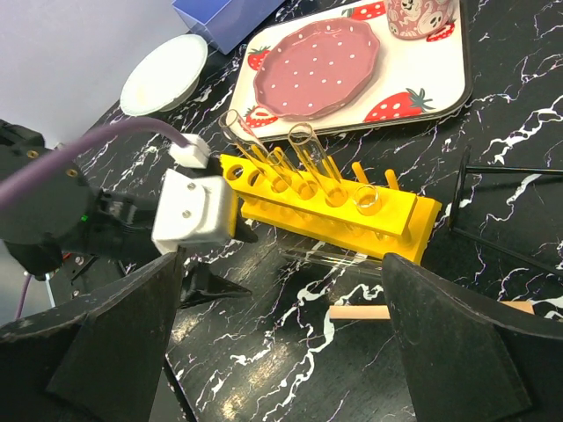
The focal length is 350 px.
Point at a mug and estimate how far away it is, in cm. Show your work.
Location: (413, 19)
Endpoints: (388, 19), (449, 19)
Size in pixels = 449 - 388 = 61 px
True size ~ 7.9 cm
Distance = focal length * true size / size in pixels = 350 * 7.9 / 61 = 45.3 cm
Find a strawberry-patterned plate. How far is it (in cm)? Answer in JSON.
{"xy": [419, 83], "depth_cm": 44.1}
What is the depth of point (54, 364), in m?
0.066
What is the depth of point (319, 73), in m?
0.514
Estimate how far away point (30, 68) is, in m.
0.688
